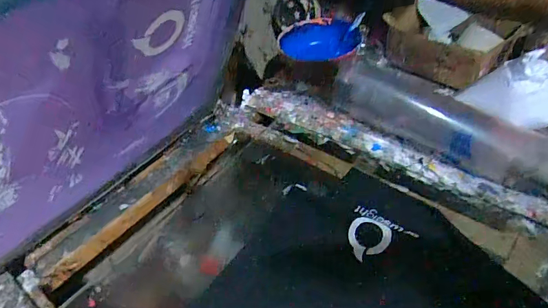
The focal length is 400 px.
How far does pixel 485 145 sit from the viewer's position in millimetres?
638

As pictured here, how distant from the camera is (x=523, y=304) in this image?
1.655 feet

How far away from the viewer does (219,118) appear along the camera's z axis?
788 mm

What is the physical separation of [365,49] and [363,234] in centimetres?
42.3

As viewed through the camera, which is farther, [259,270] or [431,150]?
[431,150]

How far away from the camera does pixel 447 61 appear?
789mm

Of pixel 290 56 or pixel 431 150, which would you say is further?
pixel 290 56

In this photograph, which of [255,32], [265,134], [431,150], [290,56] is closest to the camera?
[431,150]

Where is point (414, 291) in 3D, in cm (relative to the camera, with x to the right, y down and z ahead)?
(18.7, 18.3, 53.5)

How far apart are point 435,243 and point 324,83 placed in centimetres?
40.0

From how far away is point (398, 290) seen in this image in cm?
53.8

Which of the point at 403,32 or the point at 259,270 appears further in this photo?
the point at 403,32

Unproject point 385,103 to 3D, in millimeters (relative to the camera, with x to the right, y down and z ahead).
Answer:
(203, -92, 731)

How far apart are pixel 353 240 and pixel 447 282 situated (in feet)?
0.432

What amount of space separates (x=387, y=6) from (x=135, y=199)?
62.0 cm

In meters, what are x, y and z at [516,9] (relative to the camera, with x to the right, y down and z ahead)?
(0.417, -0.249, 0.695)

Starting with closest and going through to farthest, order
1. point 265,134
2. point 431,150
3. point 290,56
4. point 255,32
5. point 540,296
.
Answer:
point 540,296
point 431,150
point 265,134
point 290,56
point 255,32

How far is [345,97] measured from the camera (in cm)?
77.8

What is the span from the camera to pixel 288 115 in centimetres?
78.3

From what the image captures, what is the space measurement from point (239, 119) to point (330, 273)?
373 millimetres

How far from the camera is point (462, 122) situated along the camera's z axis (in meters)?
0.661

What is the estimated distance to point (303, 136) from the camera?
739 mm

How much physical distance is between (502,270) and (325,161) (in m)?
0.301
